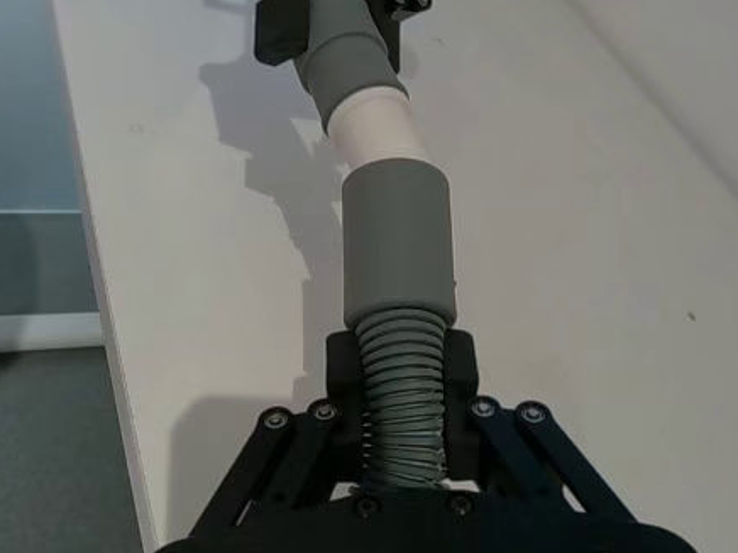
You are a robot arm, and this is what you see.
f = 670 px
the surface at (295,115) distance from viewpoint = 13.9 inches
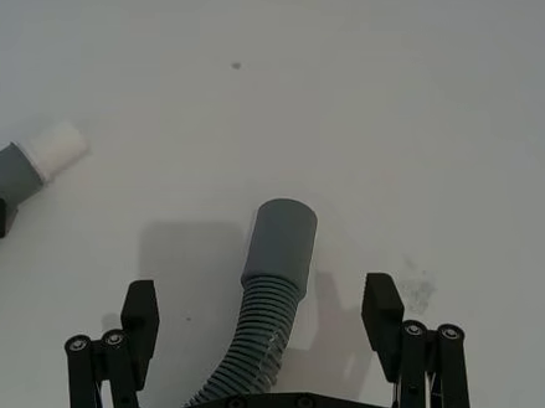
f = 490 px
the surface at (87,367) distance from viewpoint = 5.3 inches
